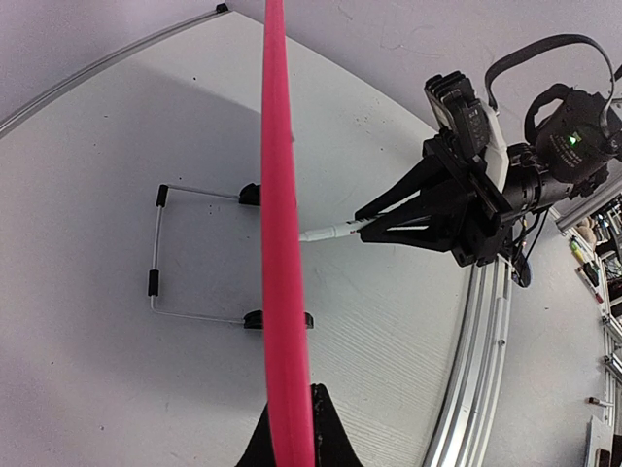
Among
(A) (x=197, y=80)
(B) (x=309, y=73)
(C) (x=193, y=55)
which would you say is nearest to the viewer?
(A) (x=197, y=80)

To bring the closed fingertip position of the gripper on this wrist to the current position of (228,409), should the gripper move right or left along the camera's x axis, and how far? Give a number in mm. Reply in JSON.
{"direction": "left", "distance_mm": 72}

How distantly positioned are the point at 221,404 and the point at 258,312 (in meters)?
0.104

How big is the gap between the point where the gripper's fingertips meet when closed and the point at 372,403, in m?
0.292

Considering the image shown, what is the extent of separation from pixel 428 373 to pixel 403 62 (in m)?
0.616

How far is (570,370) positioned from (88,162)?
88.3 centimetres

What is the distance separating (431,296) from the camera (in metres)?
0.439

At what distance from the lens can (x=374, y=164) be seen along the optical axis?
1.758ft

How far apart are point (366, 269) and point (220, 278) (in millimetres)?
188

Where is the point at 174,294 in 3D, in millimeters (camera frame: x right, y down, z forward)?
(-134, 70, 324)

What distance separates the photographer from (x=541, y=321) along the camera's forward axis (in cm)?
48.9

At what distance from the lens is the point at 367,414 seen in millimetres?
324

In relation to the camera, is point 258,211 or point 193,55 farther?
point 193,55

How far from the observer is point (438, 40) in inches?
22.64

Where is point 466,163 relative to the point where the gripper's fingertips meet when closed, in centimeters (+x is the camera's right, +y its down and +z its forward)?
(12.6, -10.1, 13.6)

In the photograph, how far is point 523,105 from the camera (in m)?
0.573

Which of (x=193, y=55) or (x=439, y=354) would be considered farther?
(x=193, y=55)

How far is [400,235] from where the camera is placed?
248 mm

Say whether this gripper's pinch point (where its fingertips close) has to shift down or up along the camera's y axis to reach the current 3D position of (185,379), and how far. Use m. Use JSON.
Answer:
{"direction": "down", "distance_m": 0.096}

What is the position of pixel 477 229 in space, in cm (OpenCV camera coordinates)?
(12.8, 0.1, 21.9)

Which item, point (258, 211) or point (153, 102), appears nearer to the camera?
point (258, 211)

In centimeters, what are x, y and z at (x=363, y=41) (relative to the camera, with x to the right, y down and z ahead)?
(13.7, -41.6, 65.3)

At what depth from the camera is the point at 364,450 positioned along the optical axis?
30.1 centimetres

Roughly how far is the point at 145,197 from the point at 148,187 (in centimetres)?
1.6

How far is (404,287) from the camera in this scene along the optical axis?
43.0 cm

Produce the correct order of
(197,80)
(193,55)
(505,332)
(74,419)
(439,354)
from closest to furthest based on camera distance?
(74,419)
(439,354)
(505,332)
(197,80)
(193,55)

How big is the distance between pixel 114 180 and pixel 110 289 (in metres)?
0.141
